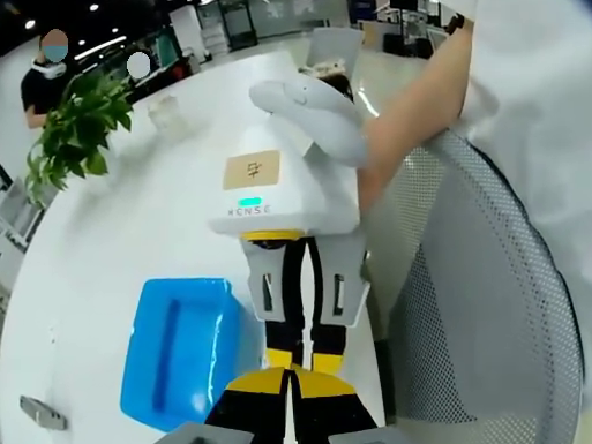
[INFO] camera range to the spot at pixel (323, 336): 0.14 metres
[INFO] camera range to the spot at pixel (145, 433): 0.17 metres
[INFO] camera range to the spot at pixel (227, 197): 0.09 metres
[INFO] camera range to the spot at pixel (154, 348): 0.22 metres
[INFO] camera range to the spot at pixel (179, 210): 0.40 metres
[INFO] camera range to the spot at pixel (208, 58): 4.31 metres
